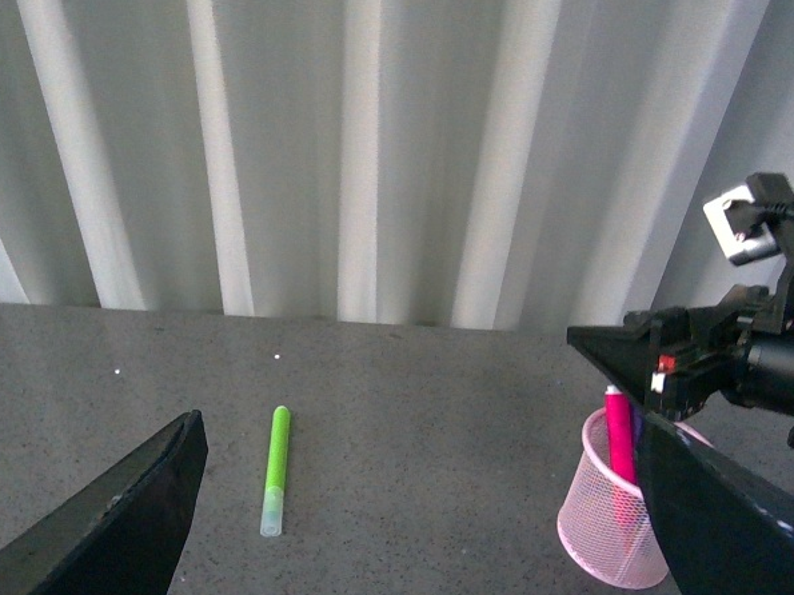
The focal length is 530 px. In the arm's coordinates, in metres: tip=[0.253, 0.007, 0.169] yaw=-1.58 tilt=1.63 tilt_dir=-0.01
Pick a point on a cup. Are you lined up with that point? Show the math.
Cup: pixel (601, 528)
Spot straight below the gripper: below the picture
Error right in the picture ≈ 0.158 m
Error up in the picture ≈ 0.179 m
Picture right, in the arm's axes = (cos(yaw), sin(yaw)) = (cos(-1.58), sin(-1.58)) = (-0.009, -1.000)
Picture up, in the arm's axes = (-sin(yaw), cos(yaw)) = (1.000, -0.009)
Move = error right * picture right + error up * picture up = 0.158 * (-0.009, -1.000) + 0.179 * (1.000, -0.009) = (0.178, -0.160) m
New position = tip + move = (0.253, 0.007) + (0.178, -0.160) = (0.431, -0.153) m
Distance to move = sqrt(0.178^2 + (-0.160)^2) = 0.239 m
Lined up (within 0.02 m)? 0.239 >= 0.02, so no
